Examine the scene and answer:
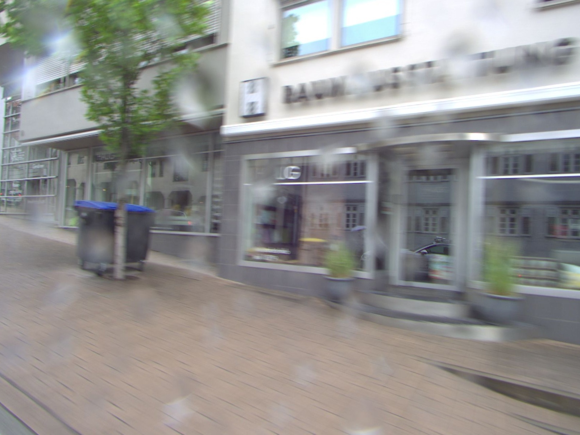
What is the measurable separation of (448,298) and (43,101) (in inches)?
501

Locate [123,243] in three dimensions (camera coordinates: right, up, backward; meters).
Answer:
(-3.08, -0.46, -6.60)

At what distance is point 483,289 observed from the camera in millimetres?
5143

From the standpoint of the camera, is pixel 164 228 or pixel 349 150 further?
pixel 164 228

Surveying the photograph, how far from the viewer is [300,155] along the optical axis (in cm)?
673

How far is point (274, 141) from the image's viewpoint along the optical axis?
701 cm

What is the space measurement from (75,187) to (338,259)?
38.5 ft

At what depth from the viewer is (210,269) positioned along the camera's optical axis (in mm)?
8332

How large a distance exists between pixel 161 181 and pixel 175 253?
3.33 m

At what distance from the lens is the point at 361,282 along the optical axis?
605 cm

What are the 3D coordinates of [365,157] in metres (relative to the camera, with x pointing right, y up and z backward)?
(1.33, 1.02, -6.35)

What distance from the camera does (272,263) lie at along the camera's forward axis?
709cm

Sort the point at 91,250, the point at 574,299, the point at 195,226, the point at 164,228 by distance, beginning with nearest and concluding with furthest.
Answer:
1. the point at 574,299
2. the point at 91,250
3. the point at 195,226
4. the point at 164,228

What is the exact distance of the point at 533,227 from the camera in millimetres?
8838

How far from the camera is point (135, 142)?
6.74 metres

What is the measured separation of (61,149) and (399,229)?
1212 cm

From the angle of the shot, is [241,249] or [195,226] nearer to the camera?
[241,249]

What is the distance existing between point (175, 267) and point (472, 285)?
6.17 meters

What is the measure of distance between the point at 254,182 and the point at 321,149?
5.77 feet

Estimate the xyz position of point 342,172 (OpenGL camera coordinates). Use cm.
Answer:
(106, 89, -733)

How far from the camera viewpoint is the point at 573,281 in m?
4.86

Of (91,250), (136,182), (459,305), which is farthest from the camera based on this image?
(136,182)

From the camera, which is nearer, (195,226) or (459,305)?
(459,305)
